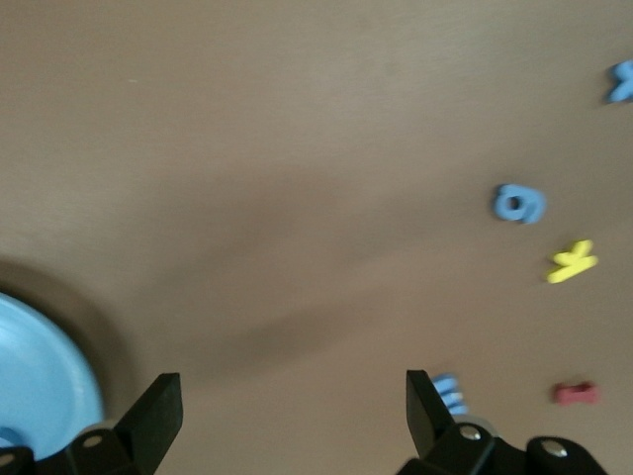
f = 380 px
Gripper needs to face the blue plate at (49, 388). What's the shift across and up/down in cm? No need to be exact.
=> 18 centimeters left, then 6 centimeters down
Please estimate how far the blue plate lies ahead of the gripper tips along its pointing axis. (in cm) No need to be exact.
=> Around 11 centimeters
